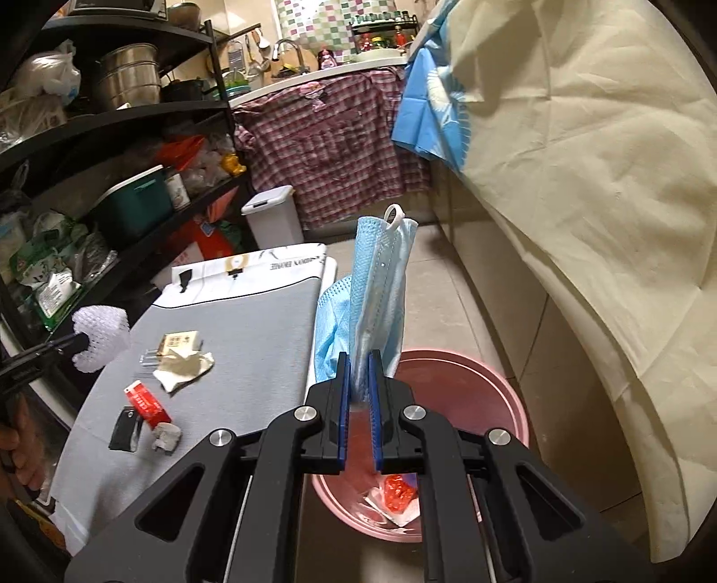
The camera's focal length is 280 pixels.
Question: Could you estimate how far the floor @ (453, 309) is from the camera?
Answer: 811 millimeters

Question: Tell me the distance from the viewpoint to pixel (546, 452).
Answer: 308 millimeters

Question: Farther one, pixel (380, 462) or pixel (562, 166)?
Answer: pixel (562, 166)

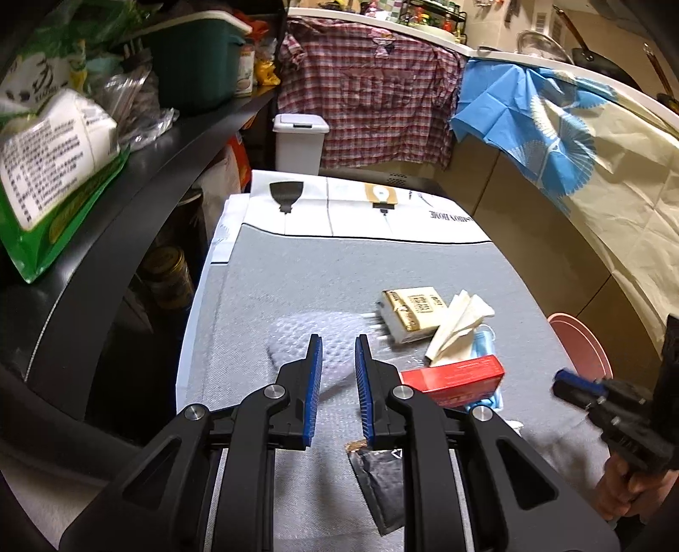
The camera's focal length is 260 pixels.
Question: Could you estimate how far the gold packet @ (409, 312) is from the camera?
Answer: 245 millimeters

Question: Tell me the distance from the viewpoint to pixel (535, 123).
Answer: 496 millimeters

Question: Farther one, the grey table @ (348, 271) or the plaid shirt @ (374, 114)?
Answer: the plaid shirt

